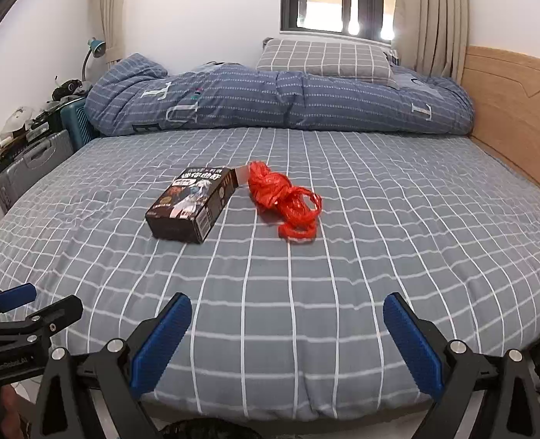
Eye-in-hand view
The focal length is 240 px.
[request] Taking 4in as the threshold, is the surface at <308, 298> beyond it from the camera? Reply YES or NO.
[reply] YES
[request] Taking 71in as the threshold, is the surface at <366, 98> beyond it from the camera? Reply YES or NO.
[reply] NO
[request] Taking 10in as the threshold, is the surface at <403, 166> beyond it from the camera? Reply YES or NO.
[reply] YES
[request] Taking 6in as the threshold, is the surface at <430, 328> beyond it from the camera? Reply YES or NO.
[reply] NO
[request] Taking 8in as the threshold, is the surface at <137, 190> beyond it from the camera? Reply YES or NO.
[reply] YES
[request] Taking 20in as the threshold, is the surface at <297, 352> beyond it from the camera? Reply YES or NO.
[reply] NO
